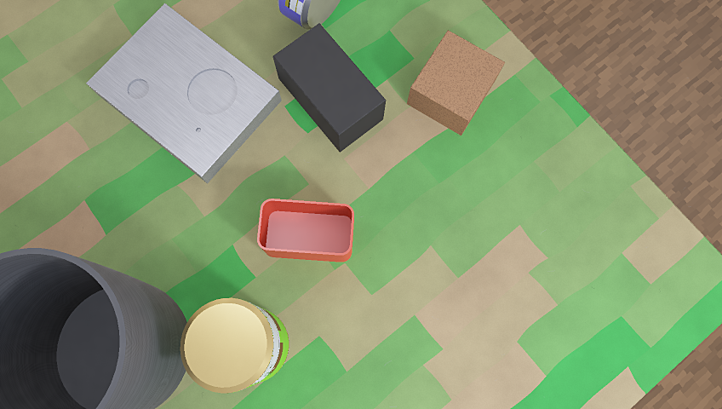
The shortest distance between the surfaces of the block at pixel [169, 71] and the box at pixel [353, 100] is 11 millimeters.
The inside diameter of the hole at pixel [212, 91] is 47 millimeters.
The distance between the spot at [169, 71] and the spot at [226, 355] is 293 millimeters.
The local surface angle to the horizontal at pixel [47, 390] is 88 deg.
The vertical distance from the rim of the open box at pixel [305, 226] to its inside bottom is 42 millimeters.
